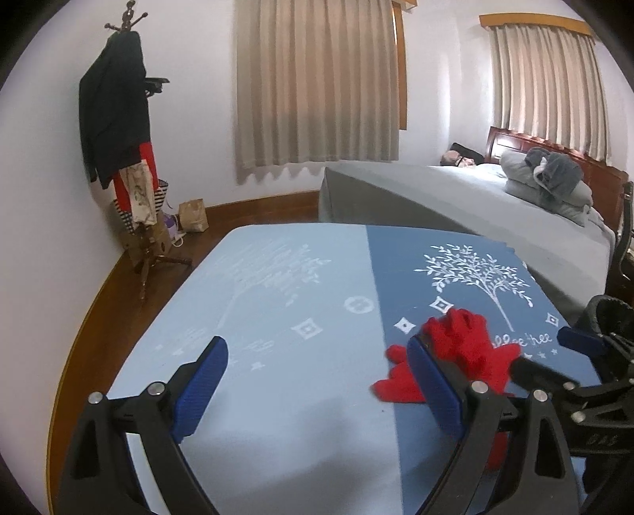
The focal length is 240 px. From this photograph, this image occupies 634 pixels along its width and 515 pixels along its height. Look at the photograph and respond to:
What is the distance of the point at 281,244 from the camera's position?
1.358ft

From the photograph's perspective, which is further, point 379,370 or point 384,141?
point 384,141

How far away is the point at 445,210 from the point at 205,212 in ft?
5.747

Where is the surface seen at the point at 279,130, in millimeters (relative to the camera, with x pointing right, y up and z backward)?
(-301, 1113, -1694)

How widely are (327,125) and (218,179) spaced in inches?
40.41

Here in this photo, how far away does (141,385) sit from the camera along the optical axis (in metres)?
0.170

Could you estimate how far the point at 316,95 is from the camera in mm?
1652

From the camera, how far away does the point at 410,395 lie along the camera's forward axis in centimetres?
16.8

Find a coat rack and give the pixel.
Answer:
[119,131]

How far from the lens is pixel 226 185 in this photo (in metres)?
1.857

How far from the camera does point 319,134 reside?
1836 millimetres

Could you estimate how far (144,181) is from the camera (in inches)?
38.13

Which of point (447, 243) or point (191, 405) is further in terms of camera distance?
point (447, 243)

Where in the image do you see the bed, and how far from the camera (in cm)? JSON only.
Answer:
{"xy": [476, 206], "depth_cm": 81.3}

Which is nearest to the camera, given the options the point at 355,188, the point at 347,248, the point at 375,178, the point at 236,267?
the point at 236,267

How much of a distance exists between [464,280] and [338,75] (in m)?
2.122

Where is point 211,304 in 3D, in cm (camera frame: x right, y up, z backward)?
(-13.1, -4.3, -28.2)

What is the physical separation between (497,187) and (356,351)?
192.6 cm

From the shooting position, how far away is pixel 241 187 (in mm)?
1915
